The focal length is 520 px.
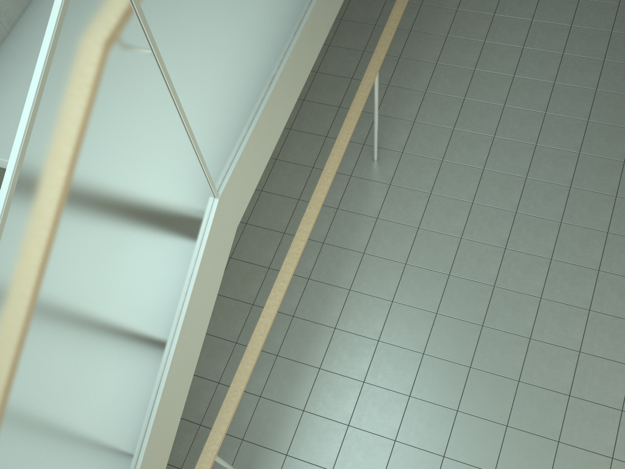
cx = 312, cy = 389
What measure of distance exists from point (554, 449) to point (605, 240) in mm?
1599

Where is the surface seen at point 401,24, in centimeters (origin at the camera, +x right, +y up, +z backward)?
(79, 323, -458)

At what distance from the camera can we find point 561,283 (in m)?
3.62

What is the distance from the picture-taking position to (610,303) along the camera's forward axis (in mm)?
3534

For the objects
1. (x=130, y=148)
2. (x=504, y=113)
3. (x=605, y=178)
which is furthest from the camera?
(x=504, y=113)

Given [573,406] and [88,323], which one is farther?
[573,406]

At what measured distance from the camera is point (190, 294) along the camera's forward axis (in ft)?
7.05

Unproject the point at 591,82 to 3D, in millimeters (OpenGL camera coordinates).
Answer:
(2234, 2460, -4149)

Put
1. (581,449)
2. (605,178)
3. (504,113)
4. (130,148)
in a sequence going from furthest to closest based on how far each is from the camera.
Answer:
(504,113), (605,178), (581,449), (130,148)

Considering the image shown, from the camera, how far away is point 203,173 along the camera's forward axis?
6.55 feet

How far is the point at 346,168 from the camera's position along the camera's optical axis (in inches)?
163

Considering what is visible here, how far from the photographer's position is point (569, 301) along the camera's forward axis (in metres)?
3.57

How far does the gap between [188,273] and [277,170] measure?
8.13 ft

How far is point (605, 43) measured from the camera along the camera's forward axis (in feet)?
14.0

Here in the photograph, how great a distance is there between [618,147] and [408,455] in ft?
9.46

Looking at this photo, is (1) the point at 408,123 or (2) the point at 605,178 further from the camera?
(1) the point at 408,123

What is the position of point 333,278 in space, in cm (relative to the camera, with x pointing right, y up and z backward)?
(16, 82, -383)

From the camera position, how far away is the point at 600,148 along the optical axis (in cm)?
394

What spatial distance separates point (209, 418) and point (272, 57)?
2183 millimetres

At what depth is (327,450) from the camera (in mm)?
3420

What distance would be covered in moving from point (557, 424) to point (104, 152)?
297cm

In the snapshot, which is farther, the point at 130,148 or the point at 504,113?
the point at 504,113

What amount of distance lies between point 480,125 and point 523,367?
81.7 inches
